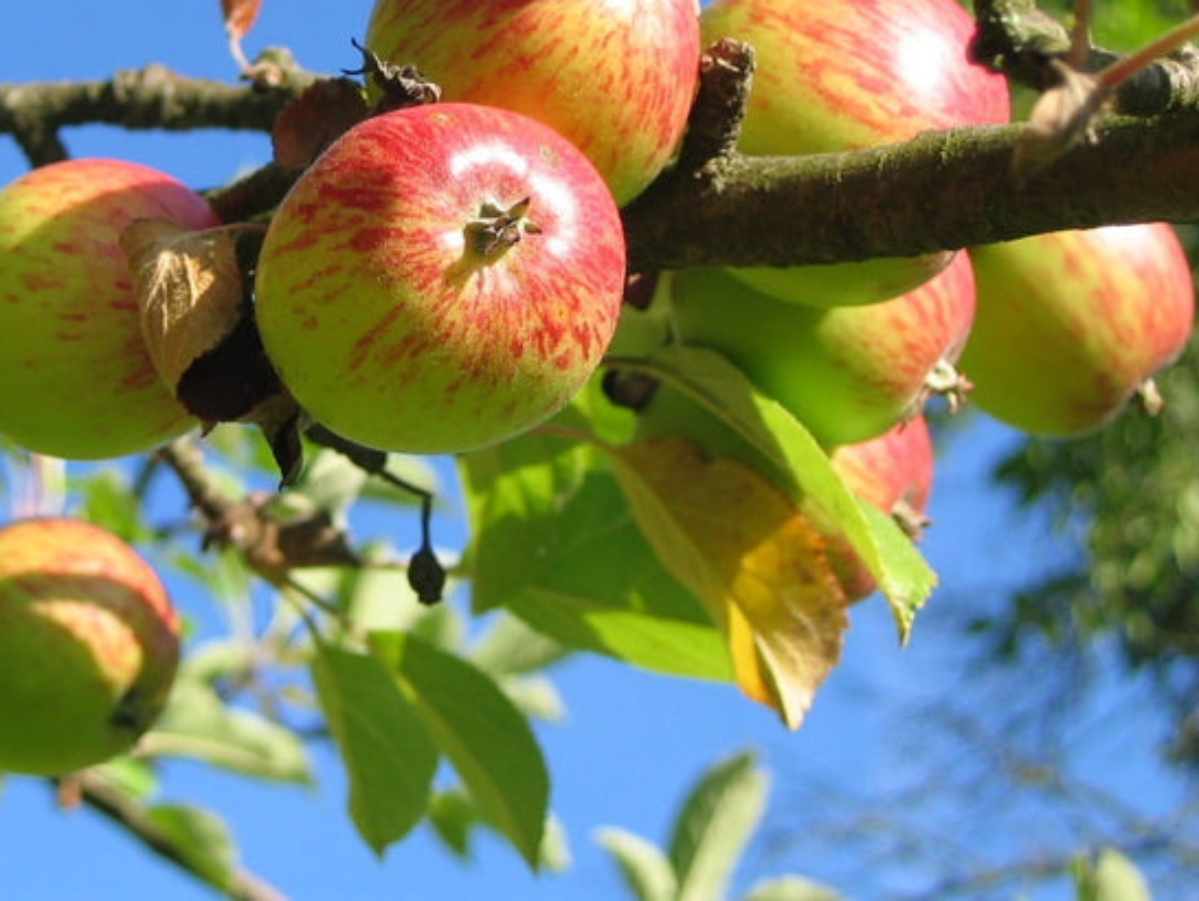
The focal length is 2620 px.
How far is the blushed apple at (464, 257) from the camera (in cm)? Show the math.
Edges: (254, 278), (625, 278)
Physical span ~ 5.6 cm
Span in the image = 625 - 254 = 371 px
Distance from the camera = focal length * physical span / span in the image = 2620 * 5.6 / 371 = 39.5 cm
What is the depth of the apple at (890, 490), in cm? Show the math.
Edges: (919, 413), (849, 602)
Physical span ~ 4.2 cm
Span in the image = sqrt((919 - 849)**2 + (602 - 413)**2) = 202 px
Distance from the camera = focal length * physical span / span in the image = 2620 * 4.2 / 202 = 54.5 cm
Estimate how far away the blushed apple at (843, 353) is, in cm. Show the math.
Edges: (673, 319), (976, 304)
Physical span ~ 5.8 cm
Span in the image = sqrt((976 - 673)**2 + (319 - 304)**2) = 303 px
Distance from the camera = focal length * physical span / span in the image = 2620 * 5.8 / 303 = 50.2 cm
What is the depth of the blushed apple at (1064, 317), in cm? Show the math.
Edges: (971, 328), (1192, 328)
Physical span ~ 4.6 cm
Span in the image = 1192 - 971 = 221 px
Distance from the camera = focal length * physical span / span in the image = 2620 * 4.6 / 221 = 54.5 cm
